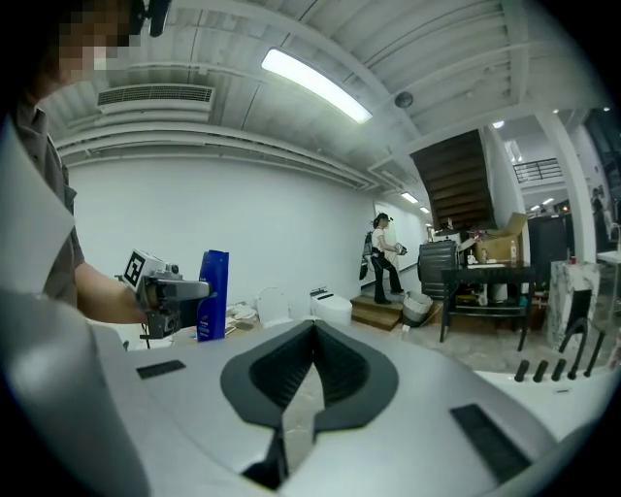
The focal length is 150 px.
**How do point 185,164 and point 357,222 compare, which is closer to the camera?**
Point 185,164

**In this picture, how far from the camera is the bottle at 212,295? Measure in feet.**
About 0.6 ft

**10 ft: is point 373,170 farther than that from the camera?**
No

